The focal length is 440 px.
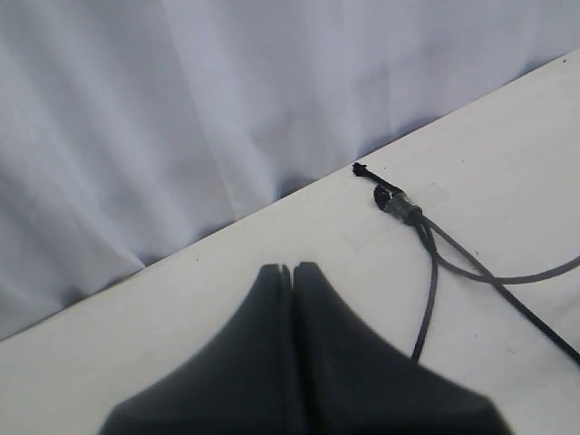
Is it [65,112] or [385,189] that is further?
[385,189]

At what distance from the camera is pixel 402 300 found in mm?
468

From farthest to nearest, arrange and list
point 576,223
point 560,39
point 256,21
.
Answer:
point 560,39 → point 576,223 → point 256,21

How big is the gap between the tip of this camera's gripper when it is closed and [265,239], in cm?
44.8

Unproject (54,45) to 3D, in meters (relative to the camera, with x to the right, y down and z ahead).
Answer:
(-0.199, -0.129, 0.384)

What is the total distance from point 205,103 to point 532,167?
0.41 m

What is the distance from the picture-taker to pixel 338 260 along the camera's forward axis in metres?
0.52

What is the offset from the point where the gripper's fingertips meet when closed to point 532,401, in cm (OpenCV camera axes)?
(20.2, 13.8, 25.7)

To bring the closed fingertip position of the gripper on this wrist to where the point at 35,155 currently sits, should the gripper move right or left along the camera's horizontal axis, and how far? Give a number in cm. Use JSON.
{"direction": "left", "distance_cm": 23.5}

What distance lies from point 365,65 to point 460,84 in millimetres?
187

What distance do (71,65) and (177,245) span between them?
0.26 m

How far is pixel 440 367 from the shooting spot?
0.41m

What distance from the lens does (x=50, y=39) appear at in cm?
37.9

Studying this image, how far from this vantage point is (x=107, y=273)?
545mm

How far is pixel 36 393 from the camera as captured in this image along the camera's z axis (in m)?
0.48

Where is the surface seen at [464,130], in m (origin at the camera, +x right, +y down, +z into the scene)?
(0.251, -0.096, 0.641)

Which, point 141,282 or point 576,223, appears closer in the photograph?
point 576,223

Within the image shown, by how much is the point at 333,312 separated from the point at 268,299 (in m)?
0.01

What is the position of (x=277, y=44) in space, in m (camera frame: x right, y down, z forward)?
(-0.012, -0.164, 0.481)

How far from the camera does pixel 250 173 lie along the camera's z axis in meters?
0.57

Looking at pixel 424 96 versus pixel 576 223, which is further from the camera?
pixel 424 96

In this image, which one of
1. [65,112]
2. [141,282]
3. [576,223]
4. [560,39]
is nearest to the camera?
[65,112]

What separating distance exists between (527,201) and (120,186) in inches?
18.38

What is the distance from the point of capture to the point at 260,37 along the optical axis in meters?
0.47

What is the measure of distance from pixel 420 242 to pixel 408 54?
0.24 m

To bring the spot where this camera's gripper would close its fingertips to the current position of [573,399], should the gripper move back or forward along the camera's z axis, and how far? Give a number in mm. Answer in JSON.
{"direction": "forward", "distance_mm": 251}

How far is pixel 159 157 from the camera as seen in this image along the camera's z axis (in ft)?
1.62
